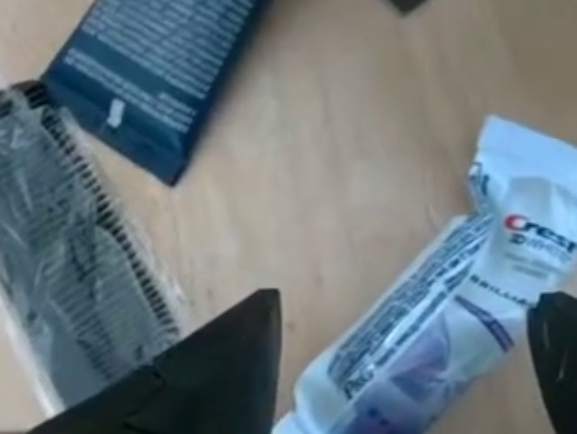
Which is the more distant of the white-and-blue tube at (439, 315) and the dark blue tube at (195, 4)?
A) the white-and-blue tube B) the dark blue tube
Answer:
B)
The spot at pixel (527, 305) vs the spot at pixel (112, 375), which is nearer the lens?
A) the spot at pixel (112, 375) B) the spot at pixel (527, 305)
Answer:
B)
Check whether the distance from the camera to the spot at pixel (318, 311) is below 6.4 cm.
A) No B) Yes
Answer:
A)
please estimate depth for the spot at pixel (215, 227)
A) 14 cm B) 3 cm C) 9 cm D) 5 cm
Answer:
A)
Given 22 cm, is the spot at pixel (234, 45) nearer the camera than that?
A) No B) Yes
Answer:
B)
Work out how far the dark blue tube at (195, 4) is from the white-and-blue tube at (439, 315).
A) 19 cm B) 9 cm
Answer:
B)
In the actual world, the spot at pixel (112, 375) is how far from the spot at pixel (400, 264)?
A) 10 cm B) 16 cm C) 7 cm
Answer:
C)
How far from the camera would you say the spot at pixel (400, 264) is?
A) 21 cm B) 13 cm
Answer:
B)
